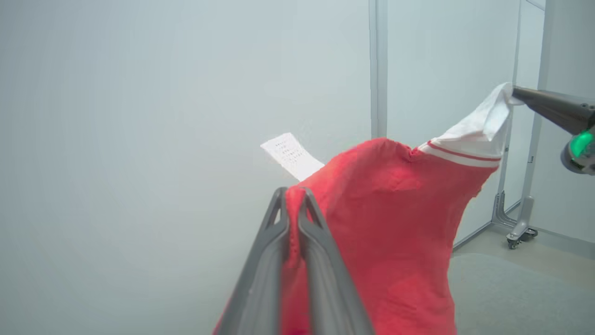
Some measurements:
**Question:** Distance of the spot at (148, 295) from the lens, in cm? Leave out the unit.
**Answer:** 41.7

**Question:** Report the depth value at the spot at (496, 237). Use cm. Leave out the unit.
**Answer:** 111.1

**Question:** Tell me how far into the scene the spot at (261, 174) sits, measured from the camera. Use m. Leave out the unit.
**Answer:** 0.482

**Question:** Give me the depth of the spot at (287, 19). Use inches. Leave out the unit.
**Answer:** 17.1

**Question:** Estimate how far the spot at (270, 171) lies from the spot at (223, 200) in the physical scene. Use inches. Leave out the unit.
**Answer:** 4.4

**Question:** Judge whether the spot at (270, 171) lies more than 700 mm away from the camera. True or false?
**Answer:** false

